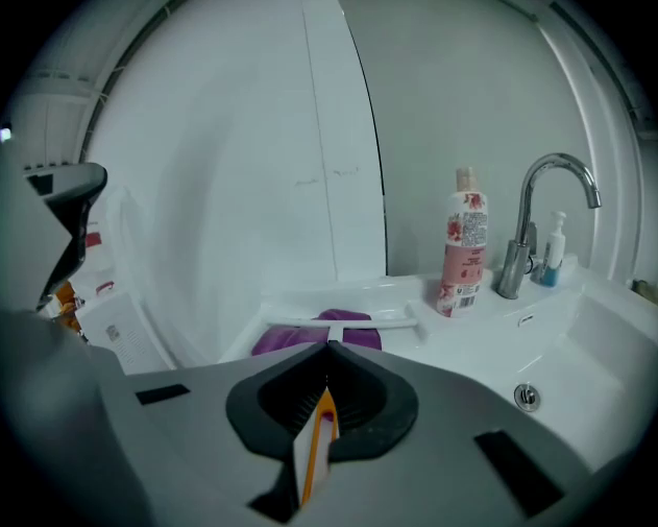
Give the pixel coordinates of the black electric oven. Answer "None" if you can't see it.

None

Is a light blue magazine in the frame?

No.

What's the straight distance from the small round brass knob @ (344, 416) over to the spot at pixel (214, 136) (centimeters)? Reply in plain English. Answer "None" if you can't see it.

None

Find a pink soap bottle. Give the pixel, then the depth in centimeters. Answer "None" if you can't see it.

(464, 246), 16.6 centimeters

